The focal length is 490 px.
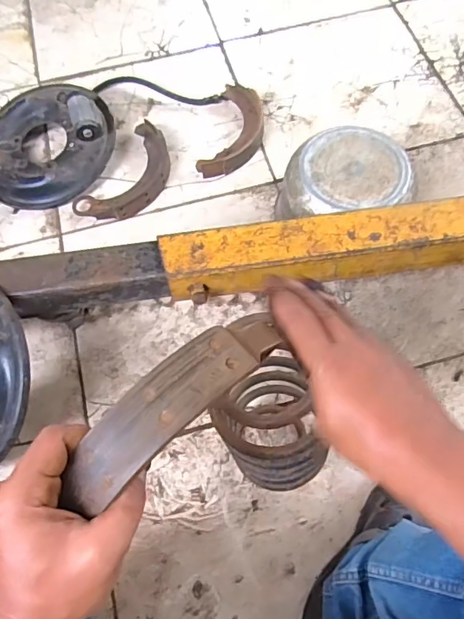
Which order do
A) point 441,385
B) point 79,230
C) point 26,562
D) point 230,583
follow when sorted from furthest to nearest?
point 79,230
point 441,385
point 230,583
point 26,562

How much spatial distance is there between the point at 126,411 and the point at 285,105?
0.85 m

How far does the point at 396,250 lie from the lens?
2.178ft

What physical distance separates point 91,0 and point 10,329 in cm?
89.6

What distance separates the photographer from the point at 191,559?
65.9 cm

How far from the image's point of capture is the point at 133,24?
1102 mm

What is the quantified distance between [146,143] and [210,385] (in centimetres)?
75.9

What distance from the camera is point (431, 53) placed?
40.27 inches

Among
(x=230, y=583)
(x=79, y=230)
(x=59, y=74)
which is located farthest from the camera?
(x=59, y=74)

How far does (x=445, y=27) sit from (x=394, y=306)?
2.212ft

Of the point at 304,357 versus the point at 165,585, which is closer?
the point at 304,357

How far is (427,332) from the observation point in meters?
0.78

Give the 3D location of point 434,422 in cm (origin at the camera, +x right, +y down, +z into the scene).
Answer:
(11.5, 6.4, 28.0)

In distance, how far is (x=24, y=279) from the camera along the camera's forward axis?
665 mm

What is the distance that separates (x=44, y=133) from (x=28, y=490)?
88.8 centimetres

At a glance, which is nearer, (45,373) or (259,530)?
(259,530)

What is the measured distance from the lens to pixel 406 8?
107.7cm

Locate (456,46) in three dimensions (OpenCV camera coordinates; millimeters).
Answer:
(467, -546, 1026)

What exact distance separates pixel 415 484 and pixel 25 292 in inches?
21.55

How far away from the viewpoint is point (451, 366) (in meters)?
0.76

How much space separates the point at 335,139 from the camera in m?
0.78

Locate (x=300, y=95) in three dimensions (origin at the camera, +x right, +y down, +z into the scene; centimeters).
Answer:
(13.6, -42.7, 98.6)

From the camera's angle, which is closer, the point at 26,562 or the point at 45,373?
the point at 26,562
